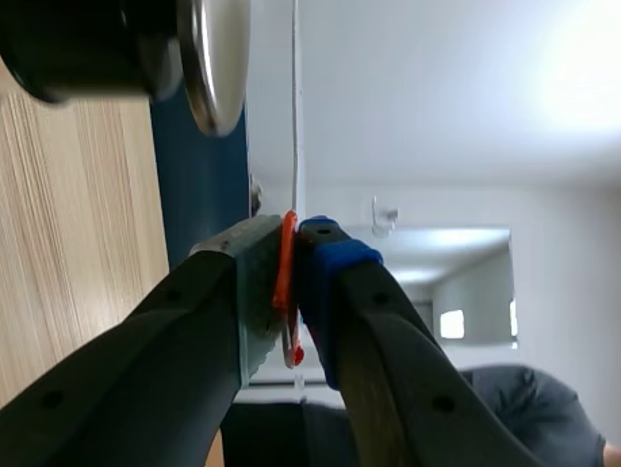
Work out how far the black stopper near (80, 4) is from the camera's viewpoint. Roughly is fine.
approx. 93 mm
Please report the distance between the lens and point (229, 244). Roughly is fine.
approx. 107 mm
Camera distance of point (533, 178)? Roughly is fine.
approx. 2615 mm
i need the depth for point (585, 134)
Roughly is fine.
approx. 2133 mm
Let me know whether point (452, 53) is farther from the camera than 4000 mm. Write 1 for yes and 0 for no.
0
Distance of point (64, 352) from the lens? Roughly is fine.
approx. 352 mm
